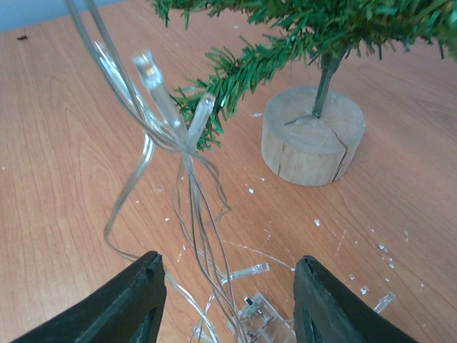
[request] To center the gripper on the tree, go left or right?
[reply] That's right.
[request] Moving forward 50 mm along where it's aimed, does the hand stay short of the tree?
[reply] Yep
